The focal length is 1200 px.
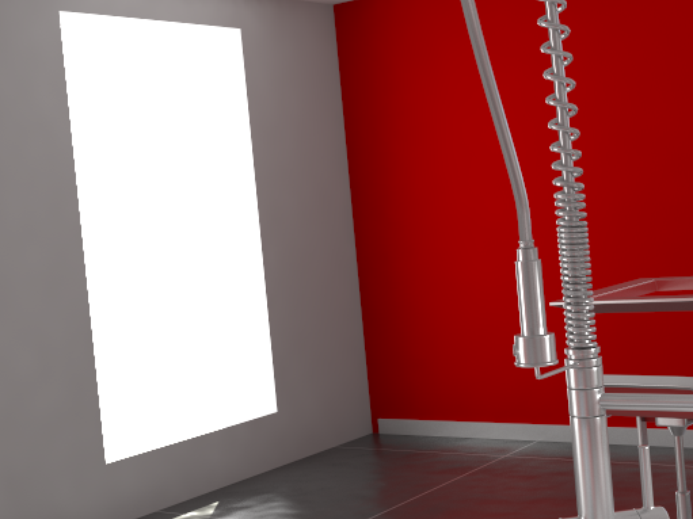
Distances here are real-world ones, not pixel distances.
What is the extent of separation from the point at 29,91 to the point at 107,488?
1856 mm

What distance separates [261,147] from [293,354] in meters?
1.17

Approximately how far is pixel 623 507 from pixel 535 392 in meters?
1.56

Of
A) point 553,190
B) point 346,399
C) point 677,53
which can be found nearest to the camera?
point 677,53

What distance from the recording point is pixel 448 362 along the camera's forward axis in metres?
7.00

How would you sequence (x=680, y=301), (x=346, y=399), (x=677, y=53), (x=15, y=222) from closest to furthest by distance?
(x=680, y=301)
(x=15, y=222)
(x=677, y=53)
(x=346, y=399)

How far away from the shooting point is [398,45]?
700cm

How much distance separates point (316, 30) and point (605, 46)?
67.6 inches

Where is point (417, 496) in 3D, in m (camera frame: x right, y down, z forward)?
(0.33, 1.11, 5.66)

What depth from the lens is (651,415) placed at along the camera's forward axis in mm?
3325

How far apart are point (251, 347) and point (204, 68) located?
1.58 m

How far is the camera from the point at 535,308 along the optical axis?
50.5 inches

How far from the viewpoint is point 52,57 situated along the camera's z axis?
539cm

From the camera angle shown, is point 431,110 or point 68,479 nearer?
point 68,479

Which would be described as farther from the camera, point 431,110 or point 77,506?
point 431,110

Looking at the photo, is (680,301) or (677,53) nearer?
(680,301)

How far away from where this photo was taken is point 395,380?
722cm

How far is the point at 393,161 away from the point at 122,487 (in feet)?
8.47

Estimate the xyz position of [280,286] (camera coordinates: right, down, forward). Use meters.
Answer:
(-0.37, 0.15, 6.67)

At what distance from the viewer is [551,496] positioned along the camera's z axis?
215 inches

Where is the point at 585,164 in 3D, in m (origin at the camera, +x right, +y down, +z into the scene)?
(1.25, -0.50, 6.42)

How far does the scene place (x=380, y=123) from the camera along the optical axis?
7117 mm

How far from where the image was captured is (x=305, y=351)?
6.83 metres
